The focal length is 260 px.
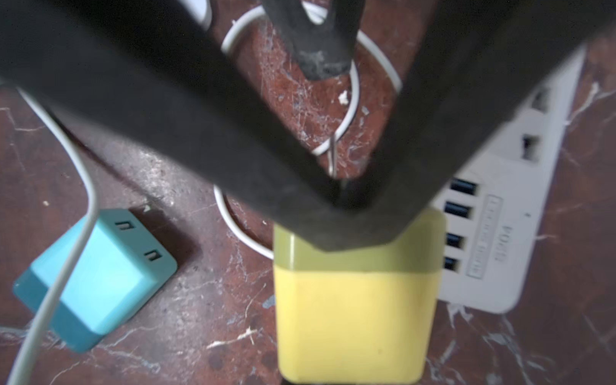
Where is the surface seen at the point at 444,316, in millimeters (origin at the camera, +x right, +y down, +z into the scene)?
(76, 64, 137)

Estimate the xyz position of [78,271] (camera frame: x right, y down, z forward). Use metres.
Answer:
(-0.094, 0.031, 0.107)

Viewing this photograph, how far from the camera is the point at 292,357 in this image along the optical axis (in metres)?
0.062

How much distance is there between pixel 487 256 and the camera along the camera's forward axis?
0.351ft

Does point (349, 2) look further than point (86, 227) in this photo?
No

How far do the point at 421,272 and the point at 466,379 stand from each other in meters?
0.131

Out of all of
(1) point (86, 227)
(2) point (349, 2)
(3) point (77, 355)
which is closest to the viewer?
(2) point (349, 2)

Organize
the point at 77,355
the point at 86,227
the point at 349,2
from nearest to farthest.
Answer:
the point at 349,2 < the point at 86,227 < the point at 77,355

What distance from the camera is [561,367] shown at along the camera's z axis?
0.139m

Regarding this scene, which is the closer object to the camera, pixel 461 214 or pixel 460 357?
pixel 461 214

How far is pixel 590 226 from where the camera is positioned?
13.9cm

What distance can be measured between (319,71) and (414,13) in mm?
81

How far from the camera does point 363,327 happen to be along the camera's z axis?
0.060 m

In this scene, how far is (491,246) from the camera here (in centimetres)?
10.7

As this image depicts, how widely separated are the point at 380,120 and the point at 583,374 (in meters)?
0.180

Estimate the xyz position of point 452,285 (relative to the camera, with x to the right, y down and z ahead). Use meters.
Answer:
(0.062, 0.037, 0.107)

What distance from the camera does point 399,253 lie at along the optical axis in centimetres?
5.7

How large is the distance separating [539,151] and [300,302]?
118mm

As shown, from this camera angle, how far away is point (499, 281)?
0.107 m

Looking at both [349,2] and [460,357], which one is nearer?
[349,2]

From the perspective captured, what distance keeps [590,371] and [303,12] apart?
0.230 metres

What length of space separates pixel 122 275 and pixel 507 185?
6.54 inches

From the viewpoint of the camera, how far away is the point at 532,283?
0.139 metres
